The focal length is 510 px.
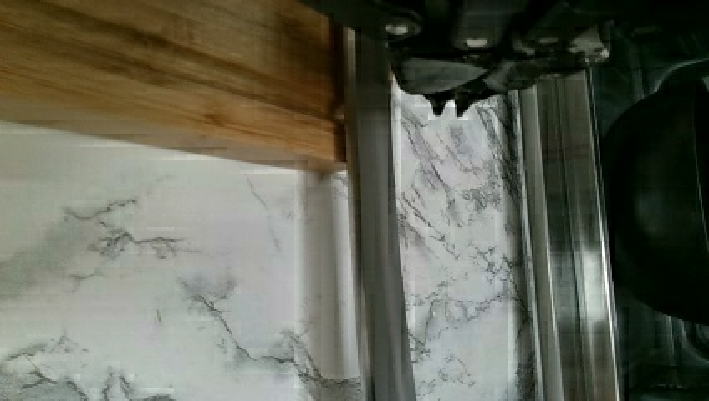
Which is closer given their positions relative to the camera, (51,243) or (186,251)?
(51,243)

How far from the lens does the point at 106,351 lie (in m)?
0.14

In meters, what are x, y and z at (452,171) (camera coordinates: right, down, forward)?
(0.050, -0.013, 0.283)

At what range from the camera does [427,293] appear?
252 mm

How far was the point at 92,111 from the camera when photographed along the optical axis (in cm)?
12.4

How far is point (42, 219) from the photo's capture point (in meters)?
0.13

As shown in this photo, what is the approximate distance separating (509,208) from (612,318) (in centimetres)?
8.7

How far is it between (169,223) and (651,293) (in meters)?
0.29

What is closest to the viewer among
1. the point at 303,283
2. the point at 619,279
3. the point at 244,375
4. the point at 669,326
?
the point at 244,375

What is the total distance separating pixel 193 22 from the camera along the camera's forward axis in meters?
0.15

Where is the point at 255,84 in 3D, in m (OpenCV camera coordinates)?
(-0.033, -0.034, 0.160)

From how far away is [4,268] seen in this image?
0.12 m

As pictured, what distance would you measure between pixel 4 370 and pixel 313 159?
105 mm

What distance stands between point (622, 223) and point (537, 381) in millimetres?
111

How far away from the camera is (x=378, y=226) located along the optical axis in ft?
0.57

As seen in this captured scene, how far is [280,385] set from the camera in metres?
0.18

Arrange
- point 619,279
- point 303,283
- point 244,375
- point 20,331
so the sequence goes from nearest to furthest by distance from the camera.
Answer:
point 20,331, point 244,375, point 303,283, point 619,279

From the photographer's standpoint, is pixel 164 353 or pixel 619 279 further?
pixel 619 279

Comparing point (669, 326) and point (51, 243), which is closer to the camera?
point (51, 243)

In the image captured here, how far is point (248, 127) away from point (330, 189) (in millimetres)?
59

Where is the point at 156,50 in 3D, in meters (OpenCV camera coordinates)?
(-0.054, -0.038, 0.137)

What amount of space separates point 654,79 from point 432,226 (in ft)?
1.12

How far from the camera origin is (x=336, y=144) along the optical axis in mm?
185
